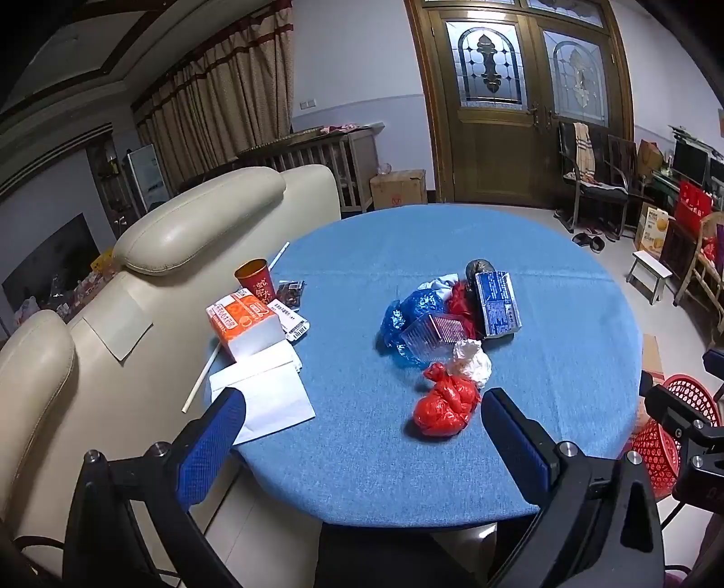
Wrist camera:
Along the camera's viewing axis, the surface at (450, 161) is 2.26 meters out.
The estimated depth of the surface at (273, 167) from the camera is 2.08 meters.
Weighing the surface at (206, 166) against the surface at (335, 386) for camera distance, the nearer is the surface at (335, 386).
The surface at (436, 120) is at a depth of 2.01 meters.
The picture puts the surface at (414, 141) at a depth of 2.21 meters.
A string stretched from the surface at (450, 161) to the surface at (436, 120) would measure 0.43 meters.
